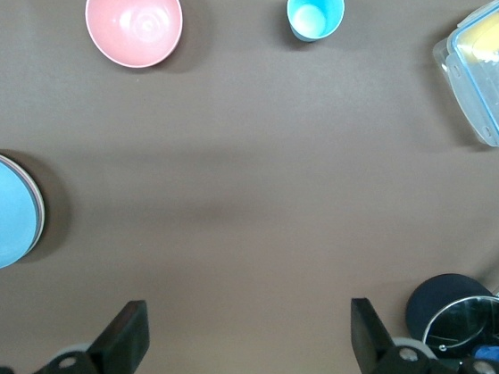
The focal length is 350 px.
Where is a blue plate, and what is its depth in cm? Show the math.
Location: (6, 213)
Endpoints: (15, 162), (15, 261)
Apparent size = 261 - 162 = 99 px
Physical size ≈ 16.4 cm
Depth = focal length × physical size / apparent size = 350 × 16.4 / 99 = 58.0 cm
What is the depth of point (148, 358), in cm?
64.7
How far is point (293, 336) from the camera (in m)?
0.64
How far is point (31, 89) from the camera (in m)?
0.55
